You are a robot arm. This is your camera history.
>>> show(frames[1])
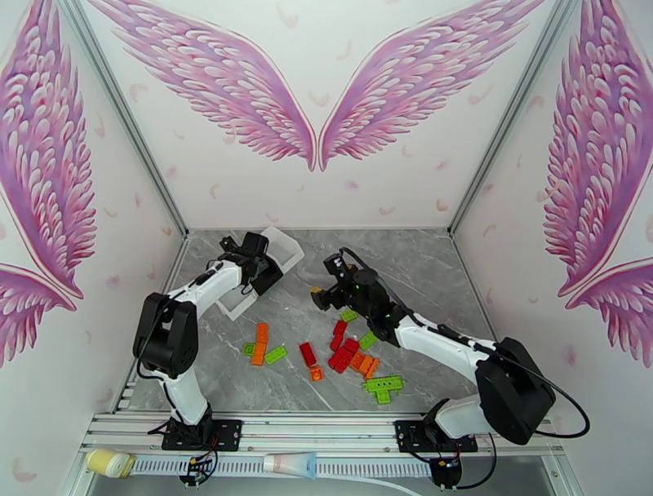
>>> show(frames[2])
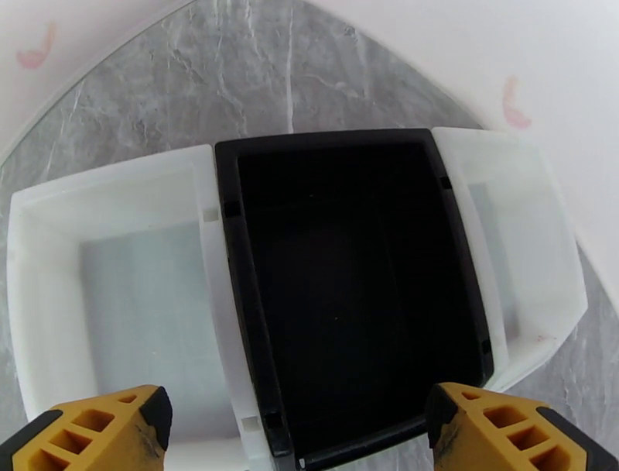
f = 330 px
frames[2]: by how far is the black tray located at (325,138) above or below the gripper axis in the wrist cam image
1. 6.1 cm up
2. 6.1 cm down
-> 1
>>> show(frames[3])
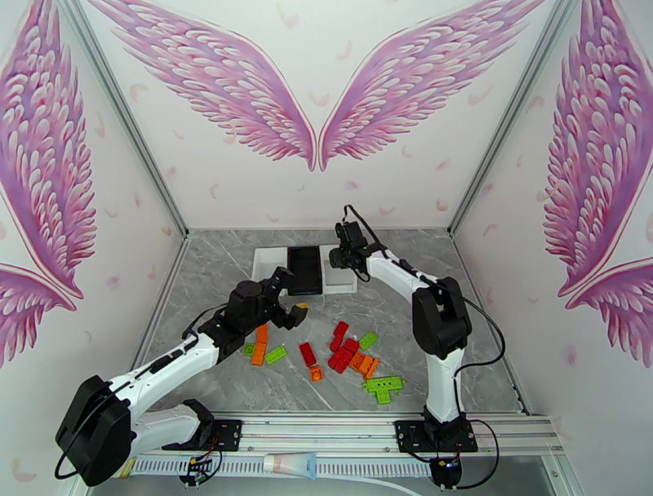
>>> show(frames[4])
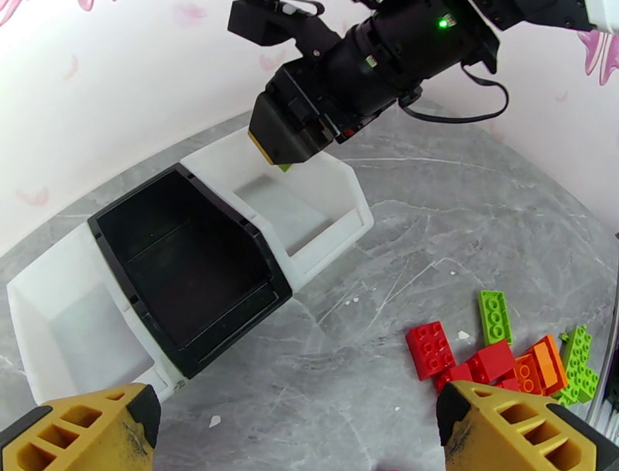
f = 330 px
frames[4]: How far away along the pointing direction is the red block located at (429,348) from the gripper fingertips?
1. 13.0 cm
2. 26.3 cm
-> 1
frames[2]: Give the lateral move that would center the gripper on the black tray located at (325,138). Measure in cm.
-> 1.1 cm to the right.
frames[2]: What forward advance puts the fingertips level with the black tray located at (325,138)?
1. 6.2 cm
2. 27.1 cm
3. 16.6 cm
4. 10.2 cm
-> 4
